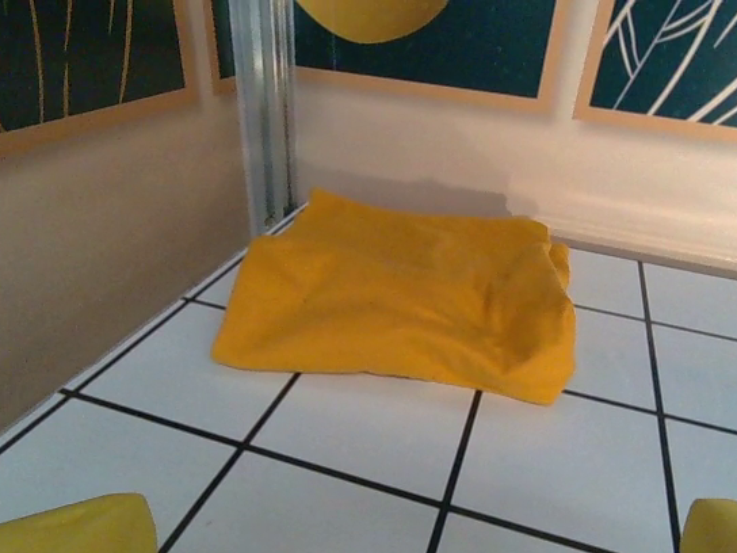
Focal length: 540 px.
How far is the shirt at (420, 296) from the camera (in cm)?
30.4
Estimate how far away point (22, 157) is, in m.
0.287
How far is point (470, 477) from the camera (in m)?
0.250
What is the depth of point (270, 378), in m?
0.297
